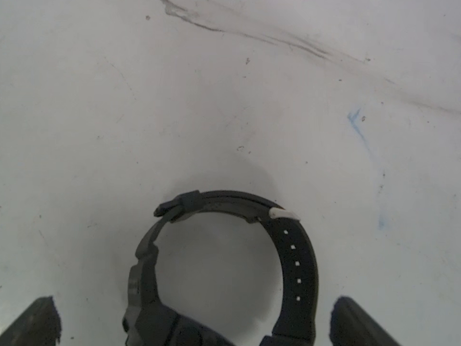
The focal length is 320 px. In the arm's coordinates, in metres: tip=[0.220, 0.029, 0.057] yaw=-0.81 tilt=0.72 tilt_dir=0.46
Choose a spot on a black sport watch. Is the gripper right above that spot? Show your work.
Black sport watch: pixel (223, 298)
Where the gripper would land: (161, 278)
Error right in the image ≈ 0.028 m
Error up in the image ≈ -0.009 m
Image right, in the arm's axes = (cos(yaw), sin(yaw)) = (cos(-0.81), sin(-0.81)) = (0.689, -0.724)
Image up, in the arm's axes = (-sin(yaw), cos(yaw)) = (0.724, 0.689)
Move = error right × image right + error up × image up = 0.028 × (0.689, -0.724) + (-0.009) × (0.724, 0.689) = (0.013, -0.026) m
New position = tip + move = (0.220, 0.029) + (0.013, -0.026) = (0.233, 0.003) m
Distance to move = √(0.013² + (-0.026)²) = 0.029 m
Lined up (within 0.02 m)? 0.029 ≥ 0.02, so no
